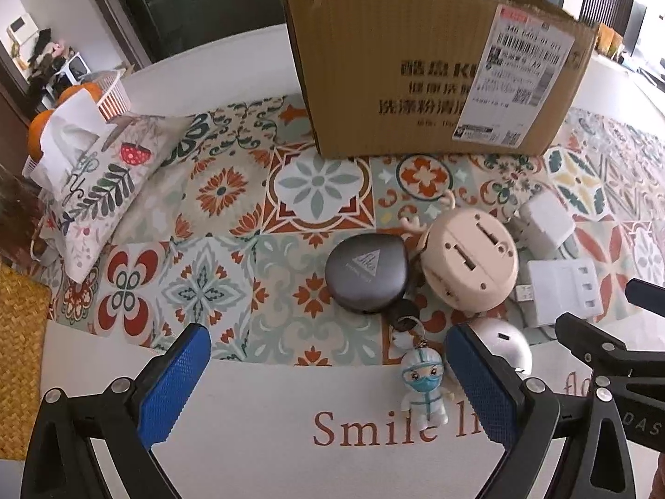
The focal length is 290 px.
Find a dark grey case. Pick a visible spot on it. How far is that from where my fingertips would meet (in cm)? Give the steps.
Where the fingertips would meet: at (327, 319), depth: about 13.1 cm
Dark grey case: at (368, 267), depth: about 17.6 cm
Ahead = object depth - fingertip depth = 17.6 - 13.1 = 4.5 cm
Right of the fingertips: about 2.5 cm
Down from the fingertips: about -2.1 cm
Distance = sqrt(ahead^2 + right^2 + down^2) = sqrt(4.5^2 + 2.5^2 + (-2.1)^2) = 5.6 cm
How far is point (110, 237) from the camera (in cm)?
25.9
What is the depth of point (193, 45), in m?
0.509
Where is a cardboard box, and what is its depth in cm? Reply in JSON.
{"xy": [412, 58], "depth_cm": 15.2}
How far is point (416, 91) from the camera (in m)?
0.177
